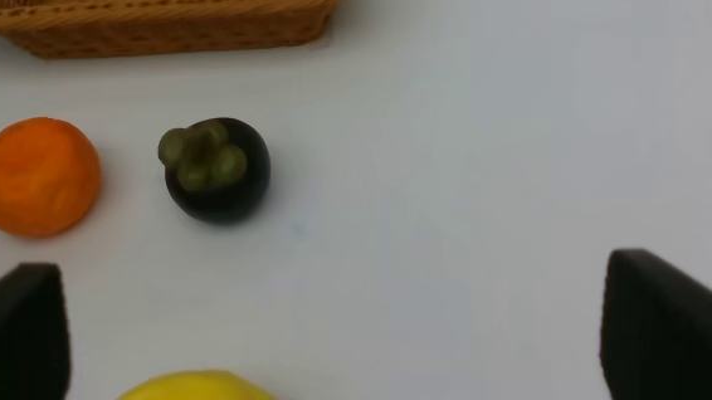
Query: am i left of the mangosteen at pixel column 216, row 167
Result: no
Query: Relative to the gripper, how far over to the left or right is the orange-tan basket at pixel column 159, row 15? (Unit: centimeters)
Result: left 9.1 cm
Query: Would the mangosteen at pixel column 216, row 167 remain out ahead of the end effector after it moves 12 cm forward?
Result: yes
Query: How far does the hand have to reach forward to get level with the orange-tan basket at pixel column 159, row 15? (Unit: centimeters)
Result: 38.6 cm
